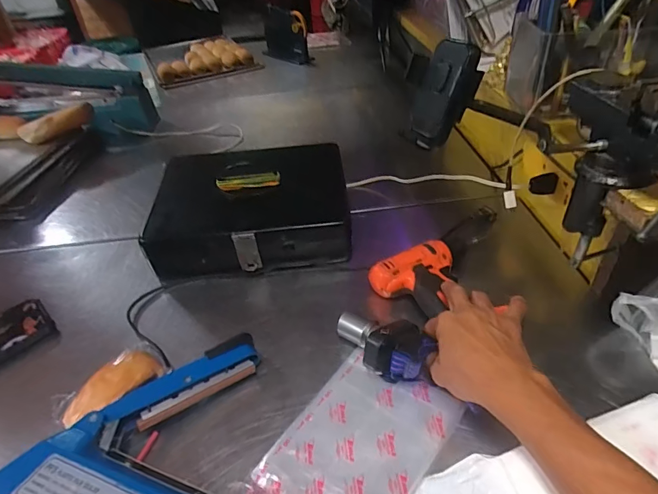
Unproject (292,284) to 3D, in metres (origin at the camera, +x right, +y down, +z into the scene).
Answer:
(-0.054, 0.055, 0.614)

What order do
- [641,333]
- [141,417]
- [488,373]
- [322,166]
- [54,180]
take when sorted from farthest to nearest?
[54,180]
[322,166]
[641,333]
[141,417]
[488,373]

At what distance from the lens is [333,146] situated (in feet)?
2.333

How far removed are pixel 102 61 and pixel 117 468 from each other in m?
1.351

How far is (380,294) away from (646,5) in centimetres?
42.2

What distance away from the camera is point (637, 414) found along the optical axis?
0.369m

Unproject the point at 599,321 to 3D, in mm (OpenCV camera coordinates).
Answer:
(346, 95, 541)

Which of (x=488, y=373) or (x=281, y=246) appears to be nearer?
(x=488, y=373)

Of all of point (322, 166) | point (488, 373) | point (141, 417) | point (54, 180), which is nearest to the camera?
point (488, 373)

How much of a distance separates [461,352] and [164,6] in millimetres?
1709

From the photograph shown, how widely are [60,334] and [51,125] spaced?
0.578 metres

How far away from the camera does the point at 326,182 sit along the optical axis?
2.183 feet

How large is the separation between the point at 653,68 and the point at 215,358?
585 millimetres

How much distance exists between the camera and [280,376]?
496mm

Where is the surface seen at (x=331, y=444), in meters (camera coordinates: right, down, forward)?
(0.003, 0.196, 0.418)

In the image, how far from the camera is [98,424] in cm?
40.4

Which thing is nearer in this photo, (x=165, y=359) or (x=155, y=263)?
(x=165, y=359)

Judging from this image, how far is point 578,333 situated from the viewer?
567 mm

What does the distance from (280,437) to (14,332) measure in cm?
40.7

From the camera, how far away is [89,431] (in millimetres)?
397

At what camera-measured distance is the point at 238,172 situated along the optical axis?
638 millimetres

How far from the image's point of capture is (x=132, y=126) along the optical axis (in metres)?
1.036

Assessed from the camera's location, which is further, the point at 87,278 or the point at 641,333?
the point at 87,278
